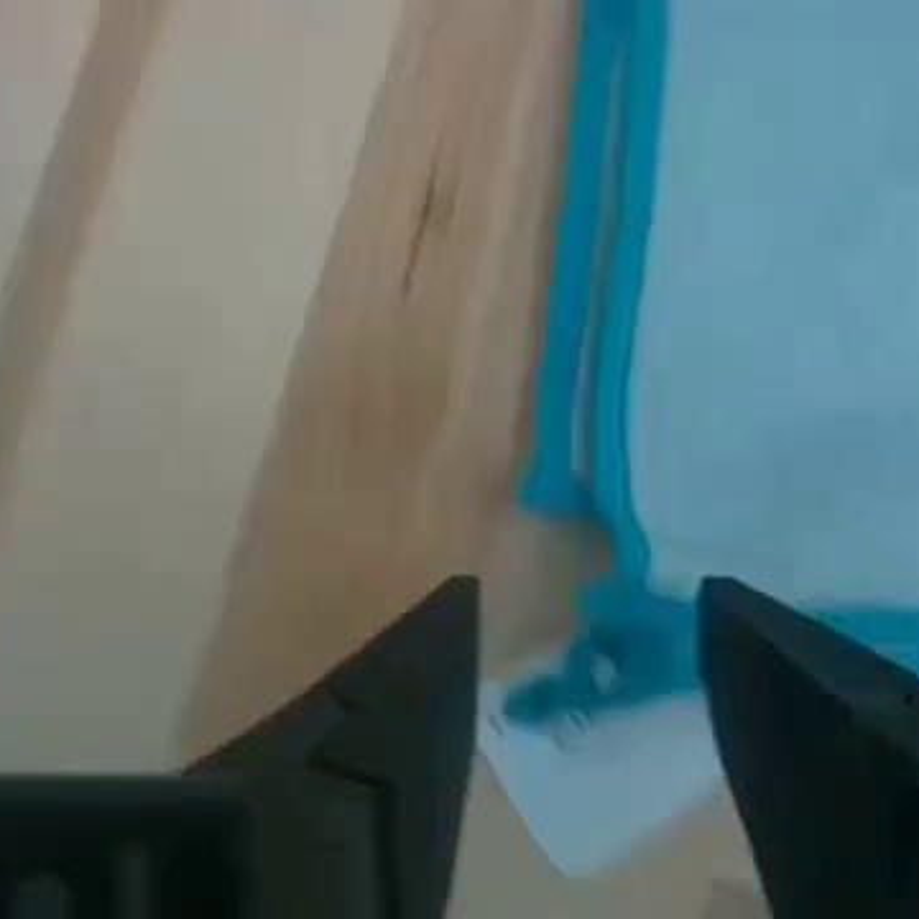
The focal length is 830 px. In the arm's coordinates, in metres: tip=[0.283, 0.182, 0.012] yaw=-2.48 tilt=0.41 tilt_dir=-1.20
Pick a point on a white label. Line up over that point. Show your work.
White label: pixel (573, 728)
Going straight down, the gripper lands at: (558, 583)
Error right in the picture ~ 0.002 m
Error up in the picture ~ -0.023 m
Picture right, in the arm's axes = (cos(yaw), sin(yaw)) = (cos(-2.48), sin(-2.48)) = (-0.789, -0.614)
Picture up, in the arm's axes = (-sin(yaw), cos(yaw)) = (0.614, -0.789)
Move = error right * picture right + error up * picture up = 0.002 * (-0.789, -0.614) + (-0.023) * (0.614, -0.789) = (-0.016, 0.017) m
New position = tip + move = (0.283, 0.182) + (-0.016, 0.017) = (0.267, 0.199) m
Distance to move = sqrt((-0.016)**2 + 0.017**2) = 0.023 m
Already lined up (within 0.02 m)? 0.023 >= 0.02, so no
